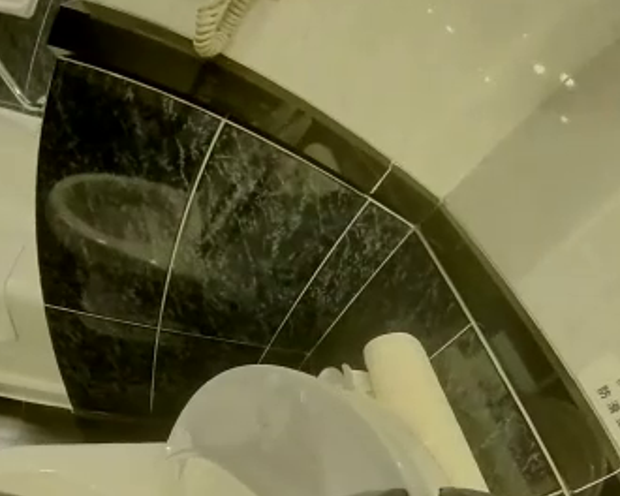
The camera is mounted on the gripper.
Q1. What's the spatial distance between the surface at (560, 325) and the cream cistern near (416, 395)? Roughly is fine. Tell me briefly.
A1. About 19 cm apart.

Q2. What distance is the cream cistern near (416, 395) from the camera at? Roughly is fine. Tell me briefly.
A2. The depth is 28 cm.

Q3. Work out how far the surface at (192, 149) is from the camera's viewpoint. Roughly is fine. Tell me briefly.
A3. Approximately 40 cm.

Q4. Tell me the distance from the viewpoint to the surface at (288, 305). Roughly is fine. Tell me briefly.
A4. Roughly 58 cm from the viewpoint.

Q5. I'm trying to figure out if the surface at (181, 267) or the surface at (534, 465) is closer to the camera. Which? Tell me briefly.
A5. The surface at (534, 465) is closer to the camera.

